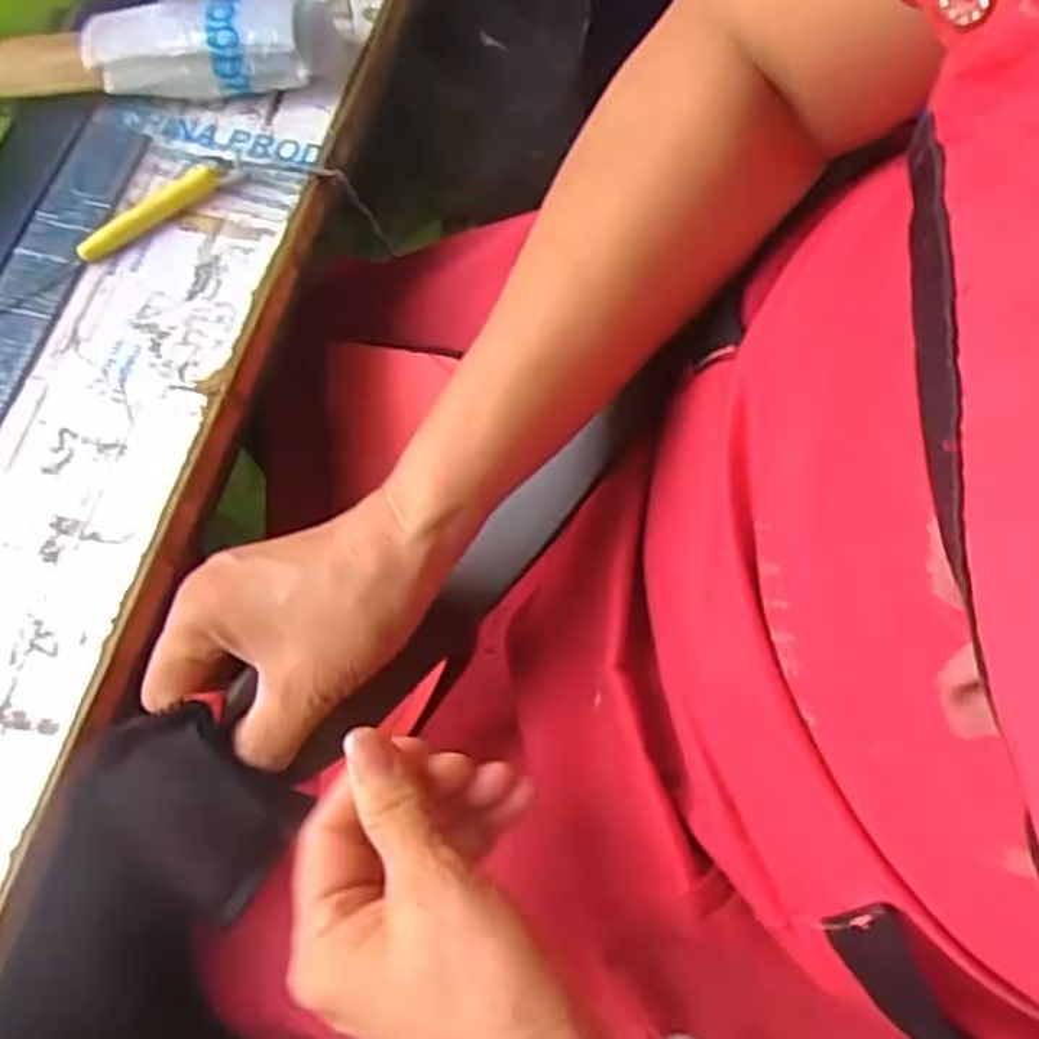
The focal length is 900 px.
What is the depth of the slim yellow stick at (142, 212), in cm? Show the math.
Edge pixels: (78, 258), (223, 167)
Actual size ≈ 8.2 cm
Size in pixels = √((223 - 78)² + (258 - 167)²) = 171 px
Distance = focal length · actual size / size in pixels = 900 · 8.2 / 171 = 43.2 cm
